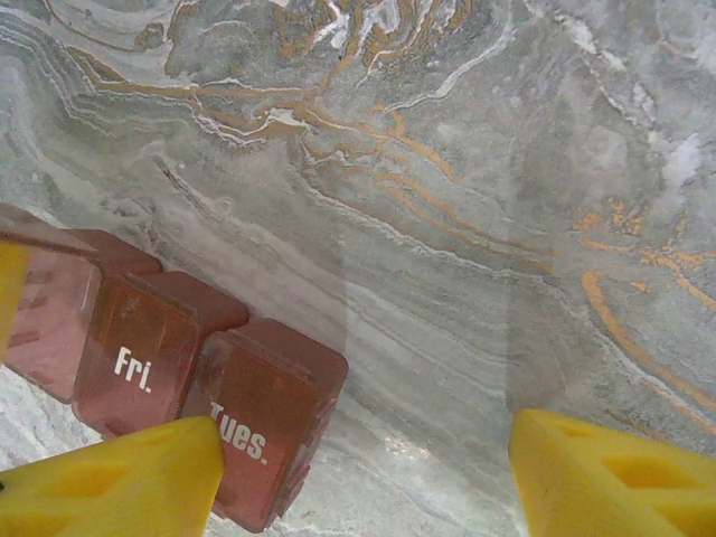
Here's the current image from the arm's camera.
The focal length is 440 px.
Laterally, the cap at (68, 262) lies away from the gripper tips by 7 cm left.
In the pointing direction, the distance still to close between the jaws and the cap at (68, 262) is 2 cm.
In the gripper frame, the vertical correction needed to align with the cap at (68, 262) is 3 cm up.
For a straight-on approach to the reddish-brown pill box at (266, 380), shift the end effector 2 cm left and 1 cm up.
